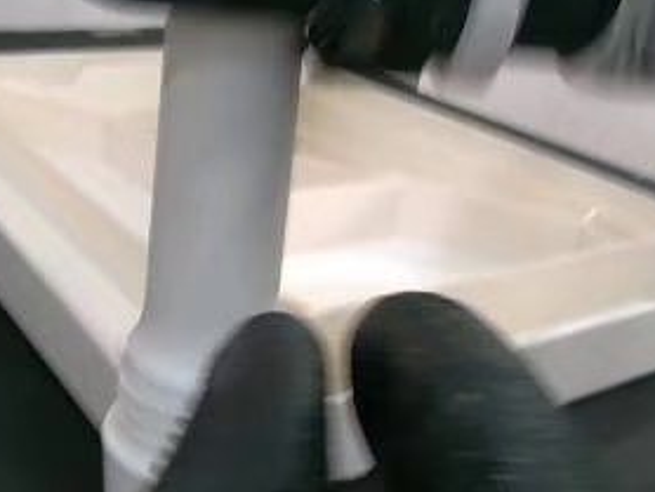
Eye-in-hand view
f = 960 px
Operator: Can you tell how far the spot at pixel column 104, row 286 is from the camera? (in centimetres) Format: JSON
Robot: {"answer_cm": 29.4}
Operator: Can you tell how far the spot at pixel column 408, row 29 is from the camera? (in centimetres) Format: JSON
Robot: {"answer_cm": 20.5}
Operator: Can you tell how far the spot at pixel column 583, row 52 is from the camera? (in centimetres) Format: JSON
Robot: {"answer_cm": 23.4}
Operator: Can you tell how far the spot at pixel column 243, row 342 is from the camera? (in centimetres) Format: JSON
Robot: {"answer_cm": 9.5}
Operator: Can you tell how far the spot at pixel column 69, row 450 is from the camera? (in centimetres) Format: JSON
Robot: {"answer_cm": 27.3}
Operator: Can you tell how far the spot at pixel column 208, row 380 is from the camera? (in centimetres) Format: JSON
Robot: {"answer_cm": 9.0}
